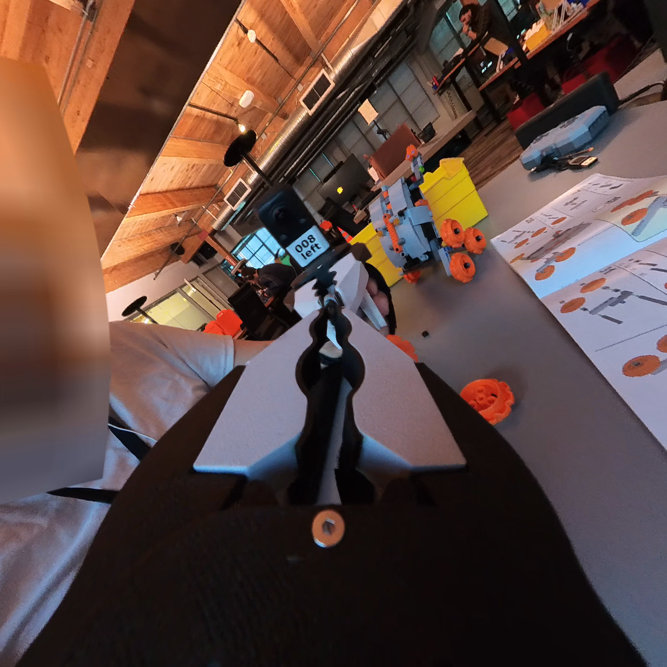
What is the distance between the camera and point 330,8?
4836mm

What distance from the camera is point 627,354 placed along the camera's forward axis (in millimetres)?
166

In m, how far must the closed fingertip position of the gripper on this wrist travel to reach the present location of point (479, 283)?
0.265

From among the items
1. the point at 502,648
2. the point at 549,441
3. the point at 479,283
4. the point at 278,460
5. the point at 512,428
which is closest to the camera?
the point at 502,648

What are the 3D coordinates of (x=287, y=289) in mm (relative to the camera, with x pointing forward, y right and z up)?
(3801, -621, 602)

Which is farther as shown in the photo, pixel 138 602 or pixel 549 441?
pixel 549 441

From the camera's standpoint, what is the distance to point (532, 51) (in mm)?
2531

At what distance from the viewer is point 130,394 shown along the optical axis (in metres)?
0.359

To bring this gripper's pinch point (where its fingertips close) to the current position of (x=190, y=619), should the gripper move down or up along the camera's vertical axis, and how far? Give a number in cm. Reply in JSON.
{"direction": "down", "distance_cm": 5.5}

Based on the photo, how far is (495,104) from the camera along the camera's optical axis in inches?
180.89

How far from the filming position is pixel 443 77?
4.707m

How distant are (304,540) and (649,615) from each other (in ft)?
0.479

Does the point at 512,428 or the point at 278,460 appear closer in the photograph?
the point at 278,460

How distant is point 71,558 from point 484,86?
17.276 feet

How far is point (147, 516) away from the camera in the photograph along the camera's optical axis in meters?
0.056

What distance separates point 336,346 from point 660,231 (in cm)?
25.6

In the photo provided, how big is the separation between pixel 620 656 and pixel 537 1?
417.2 cm

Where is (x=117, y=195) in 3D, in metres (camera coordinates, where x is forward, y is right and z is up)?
(2.932, -2.262, 1.450)

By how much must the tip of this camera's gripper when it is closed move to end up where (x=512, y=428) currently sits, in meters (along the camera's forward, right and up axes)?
(0.032, 0.120, -0.076)

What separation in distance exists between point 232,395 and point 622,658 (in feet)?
0.287

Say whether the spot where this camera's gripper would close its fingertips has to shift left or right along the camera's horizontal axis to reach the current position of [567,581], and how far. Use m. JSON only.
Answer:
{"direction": "right", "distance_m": 0.041}

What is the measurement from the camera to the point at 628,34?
2.281 m

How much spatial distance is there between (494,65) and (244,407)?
5.961 metres

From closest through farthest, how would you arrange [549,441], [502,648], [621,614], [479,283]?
[502,648], [621,614], [549,441], [479,283]

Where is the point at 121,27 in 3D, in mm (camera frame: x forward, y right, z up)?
(2193, -1659, 2394)

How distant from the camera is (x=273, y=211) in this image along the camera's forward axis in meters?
0.268

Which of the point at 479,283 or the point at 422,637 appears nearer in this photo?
the point at 422,637
